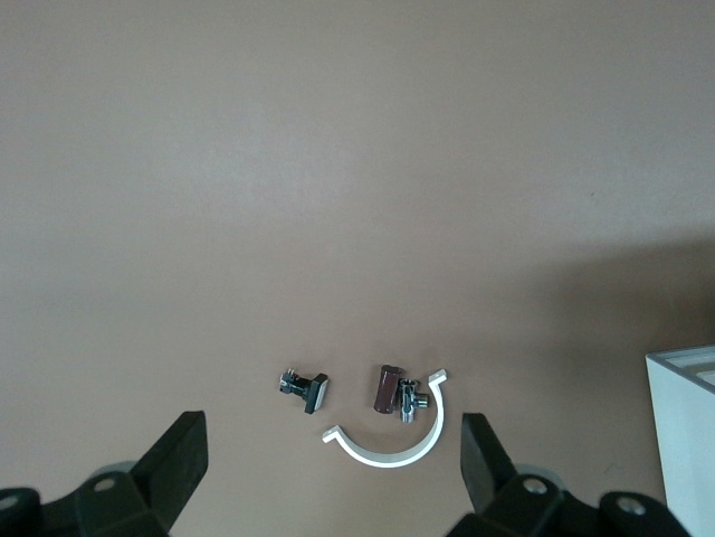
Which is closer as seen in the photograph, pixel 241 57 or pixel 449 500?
pixel 241 57

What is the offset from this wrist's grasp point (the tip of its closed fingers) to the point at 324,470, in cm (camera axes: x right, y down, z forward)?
(-4.4, 23.1, 47.9)

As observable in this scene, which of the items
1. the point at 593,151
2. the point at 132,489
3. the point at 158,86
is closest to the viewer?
the point at 132,489

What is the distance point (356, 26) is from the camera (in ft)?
1.858

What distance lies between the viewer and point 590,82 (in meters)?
0.549

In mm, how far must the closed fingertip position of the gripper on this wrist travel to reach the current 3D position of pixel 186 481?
53

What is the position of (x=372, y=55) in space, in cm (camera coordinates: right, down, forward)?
(1.5, -28.7, 56.9)

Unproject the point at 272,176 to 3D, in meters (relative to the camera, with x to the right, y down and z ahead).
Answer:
(-0.123, -0.135, 0.601)

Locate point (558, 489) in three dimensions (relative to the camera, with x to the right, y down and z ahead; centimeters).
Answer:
(4.7, 5.2, 10.3)

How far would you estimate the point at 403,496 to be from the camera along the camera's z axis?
635mm

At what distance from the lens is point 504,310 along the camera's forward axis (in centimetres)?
59.3

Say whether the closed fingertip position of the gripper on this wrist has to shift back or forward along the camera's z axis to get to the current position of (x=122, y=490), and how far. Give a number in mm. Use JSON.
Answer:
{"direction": "back", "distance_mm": 62}

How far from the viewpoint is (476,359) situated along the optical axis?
60.4 centimetres

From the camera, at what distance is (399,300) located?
0.605m

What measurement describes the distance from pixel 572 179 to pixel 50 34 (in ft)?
2.441

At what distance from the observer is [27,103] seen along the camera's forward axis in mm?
618

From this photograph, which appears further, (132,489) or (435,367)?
(435,367)

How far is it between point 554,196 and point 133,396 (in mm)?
676

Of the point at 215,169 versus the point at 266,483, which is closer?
the point at 215,169

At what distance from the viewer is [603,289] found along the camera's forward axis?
578 millimetres

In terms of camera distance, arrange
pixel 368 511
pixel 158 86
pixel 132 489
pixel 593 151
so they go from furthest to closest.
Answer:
pixel 368 511 > pixel 158 86 > pixel 593 151 > pixel 132 489

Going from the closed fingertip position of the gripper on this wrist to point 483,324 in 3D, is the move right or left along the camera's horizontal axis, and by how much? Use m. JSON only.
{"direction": "right", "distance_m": 0.179}

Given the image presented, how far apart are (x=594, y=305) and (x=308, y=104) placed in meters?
0.472

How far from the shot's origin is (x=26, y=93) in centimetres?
61.6

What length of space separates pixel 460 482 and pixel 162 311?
0.504 m

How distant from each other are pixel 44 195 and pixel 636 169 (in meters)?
0.828

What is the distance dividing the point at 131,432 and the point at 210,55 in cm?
57.0
